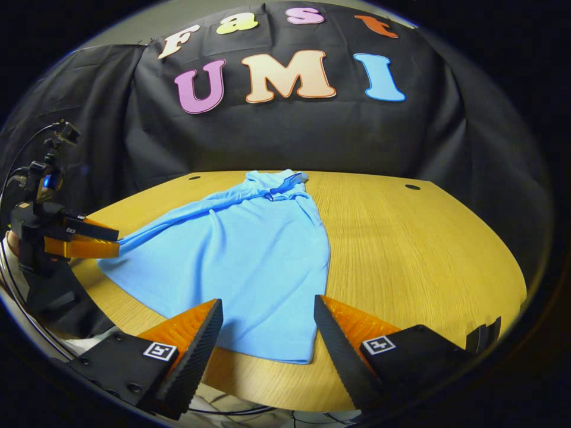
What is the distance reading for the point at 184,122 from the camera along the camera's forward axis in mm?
725

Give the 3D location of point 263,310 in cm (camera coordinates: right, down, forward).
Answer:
(-1.9, 10.8, 16.7)

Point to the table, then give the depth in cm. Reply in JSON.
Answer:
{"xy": [419, 255], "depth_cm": 22.0}

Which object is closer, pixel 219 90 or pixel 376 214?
pixel 376 214

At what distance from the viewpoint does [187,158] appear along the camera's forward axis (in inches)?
32.64

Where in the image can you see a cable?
[1, 204]

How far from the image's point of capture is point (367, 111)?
586 millimetres

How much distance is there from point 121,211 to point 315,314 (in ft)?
2.065

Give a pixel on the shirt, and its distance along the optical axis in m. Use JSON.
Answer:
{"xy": [241, 255], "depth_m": 0.252}

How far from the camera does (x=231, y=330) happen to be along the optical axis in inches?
5.52

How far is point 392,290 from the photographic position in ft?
0.563

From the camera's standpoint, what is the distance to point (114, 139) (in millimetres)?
619

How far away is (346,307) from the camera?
0.120m

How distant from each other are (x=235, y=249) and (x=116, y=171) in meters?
0.985

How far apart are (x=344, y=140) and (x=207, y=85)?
656 mm

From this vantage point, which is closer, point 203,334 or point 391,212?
point 203,334

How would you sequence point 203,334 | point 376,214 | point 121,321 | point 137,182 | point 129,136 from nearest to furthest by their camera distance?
point 203,334 → point 121,321 → point 376,214 → point 129,136 → point 137,182

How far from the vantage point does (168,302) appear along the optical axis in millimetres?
163

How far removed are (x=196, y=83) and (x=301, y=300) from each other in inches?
38.80

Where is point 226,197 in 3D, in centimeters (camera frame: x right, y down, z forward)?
(-14.0, -4.5, 43.8)
